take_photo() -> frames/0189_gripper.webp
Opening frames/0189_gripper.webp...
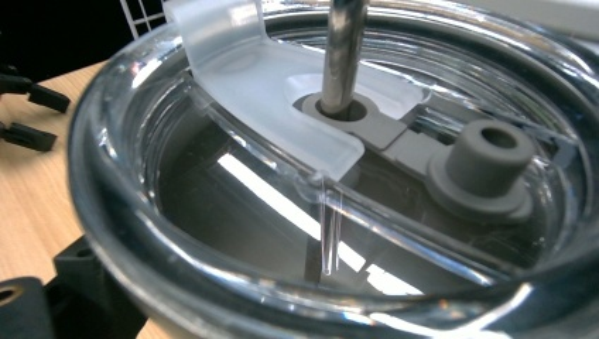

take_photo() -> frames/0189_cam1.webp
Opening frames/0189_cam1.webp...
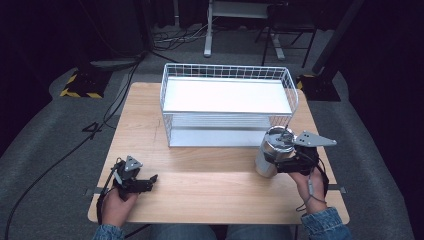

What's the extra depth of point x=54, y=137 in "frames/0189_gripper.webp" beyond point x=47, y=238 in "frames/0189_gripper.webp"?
about 73 millimeters
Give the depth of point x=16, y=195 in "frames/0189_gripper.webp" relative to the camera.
about 310 millimeters
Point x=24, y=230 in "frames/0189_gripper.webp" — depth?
about 282 millimeters
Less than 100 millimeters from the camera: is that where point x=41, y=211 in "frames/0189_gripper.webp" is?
no
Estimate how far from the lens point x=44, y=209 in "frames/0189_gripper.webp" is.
about 296 millimeters
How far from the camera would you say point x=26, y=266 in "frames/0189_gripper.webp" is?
about 258 millimeters
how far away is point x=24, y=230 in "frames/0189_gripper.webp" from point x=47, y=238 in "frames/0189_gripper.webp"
about 27 millimeters
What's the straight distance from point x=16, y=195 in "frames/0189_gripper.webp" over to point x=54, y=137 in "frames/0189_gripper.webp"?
about 74 millimeters
